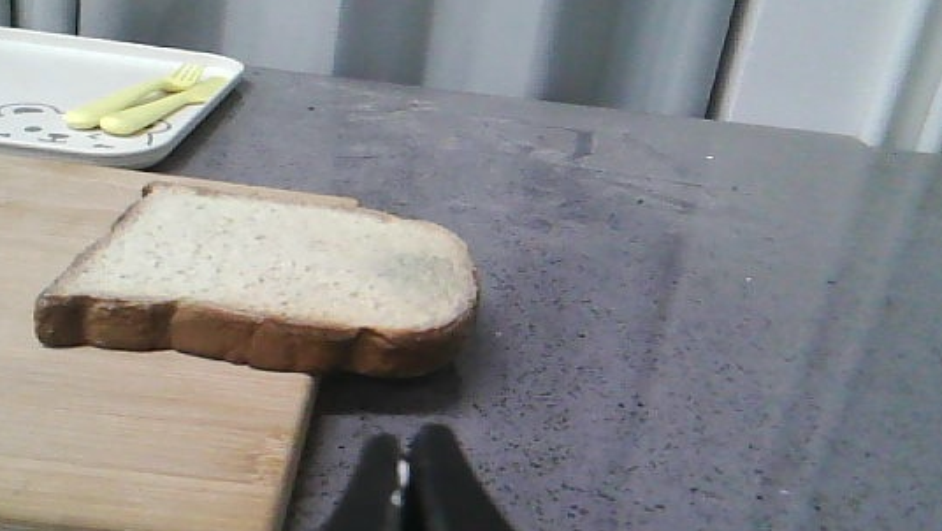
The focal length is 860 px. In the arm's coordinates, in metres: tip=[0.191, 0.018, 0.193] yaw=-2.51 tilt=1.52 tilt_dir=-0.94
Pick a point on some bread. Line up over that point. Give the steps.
Bread: pixel (275, 282)
Spot straight below the gripper: below the image
Error right in the image ≈ -0.044 m
Error up in the image ≈ 0.175 m
Image right, in the arm's axes = (cos(yaw), sin(yaw)) = (cos(-2.51), sin(-2.51)) = (-0.807, -0.590)
Image up, in the arm's axes = (-sin(yaw), cos(yaw)) = (0.590, -0.807)
Move = error right × image right + error up × image up = -0.044 × (-0.807, -0.590) + 0.175 × (0.590, -0.807) = (0.139, -0.115) m
Goal = tip + move = (0.191, 0.018) + (0.139, -0.115) = (0.330, -0.097) m
Length of the move = √(0.139² + (-0.115)²) = 0.180 m
Already lined up (within 0.02 m)? 0.180 ≥ 0.02, so no
